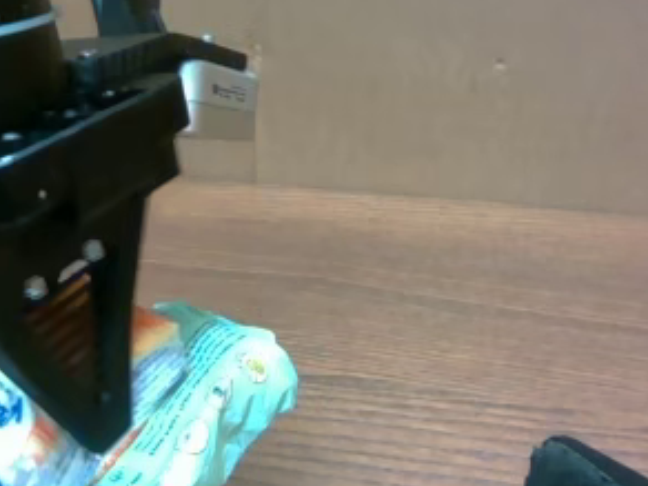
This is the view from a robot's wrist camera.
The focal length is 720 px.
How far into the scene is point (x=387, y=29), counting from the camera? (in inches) Somewhere near 22.9 in.
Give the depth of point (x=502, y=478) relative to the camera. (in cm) About 35.9 cm from the camera.
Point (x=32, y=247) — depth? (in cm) The depth is 15.1 cm.
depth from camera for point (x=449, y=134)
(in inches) The depth is 24.1 in.
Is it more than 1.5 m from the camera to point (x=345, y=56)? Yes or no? no
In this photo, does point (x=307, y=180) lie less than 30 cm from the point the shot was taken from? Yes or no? no
